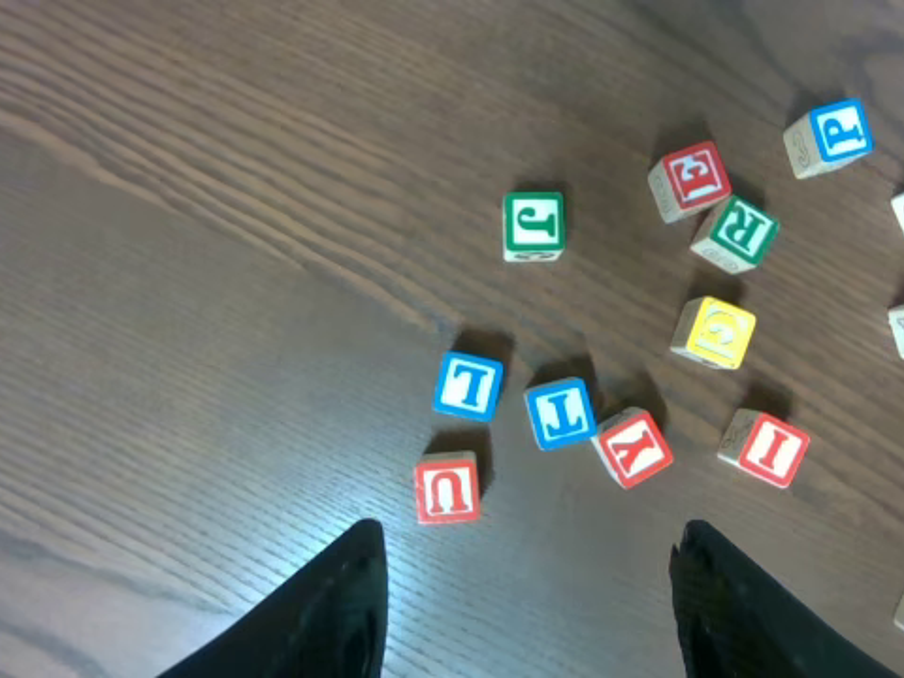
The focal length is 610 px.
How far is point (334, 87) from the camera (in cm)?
33.8
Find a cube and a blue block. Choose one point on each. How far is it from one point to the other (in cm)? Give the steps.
Cube: at (733, 242), depth ≈ 31.7 cm
Blue block: at (473, 375), depth ≈ 30.6 cm
Gap across the image ≈ 15.0 cm
Depth gap = 31.7 − 30.6 = 1.1 cm
Distance = √(gap across the image² + depth gap²) = √(15.0² + 1.1²) = 15.0 cm
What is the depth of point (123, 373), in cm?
32.4
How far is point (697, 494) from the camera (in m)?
0.342
